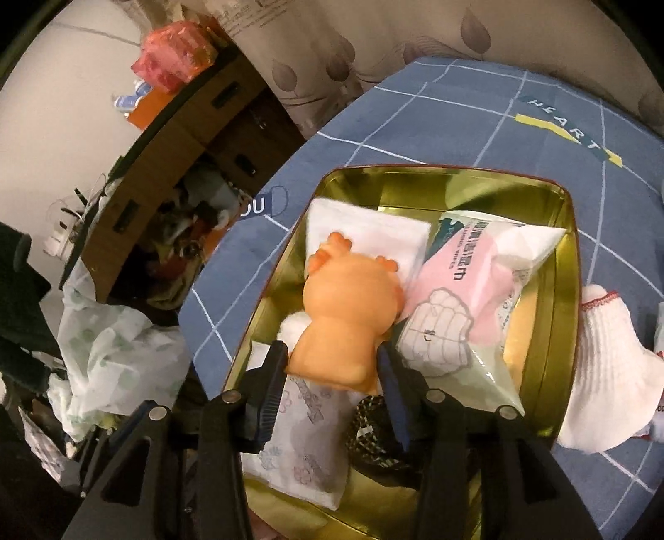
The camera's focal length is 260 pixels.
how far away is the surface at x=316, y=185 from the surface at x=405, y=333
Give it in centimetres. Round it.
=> 19 cm
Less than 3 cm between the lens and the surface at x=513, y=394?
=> No
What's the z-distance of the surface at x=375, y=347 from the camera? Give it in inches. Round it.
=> 5 in
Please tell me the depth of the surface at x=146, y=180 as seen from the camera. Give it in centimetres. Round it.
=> 49 cm
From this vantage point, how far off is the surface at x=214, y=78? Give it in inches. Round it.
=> 18 in
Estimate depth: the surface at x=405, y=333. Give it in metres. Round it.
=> 0.12 m
